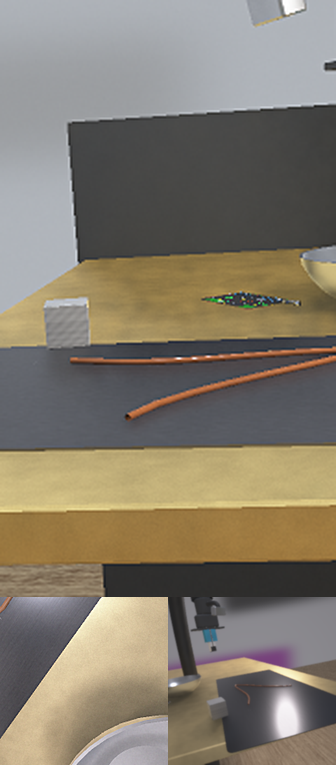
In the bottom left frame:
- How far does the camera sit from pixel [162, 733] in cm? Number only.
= 27.7
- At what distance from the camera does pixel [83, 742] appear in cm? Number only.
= 27.8
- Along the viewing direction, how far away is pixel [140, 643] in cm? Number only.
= 25.2
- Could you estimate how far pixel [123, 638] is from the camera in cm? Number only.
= 24.8
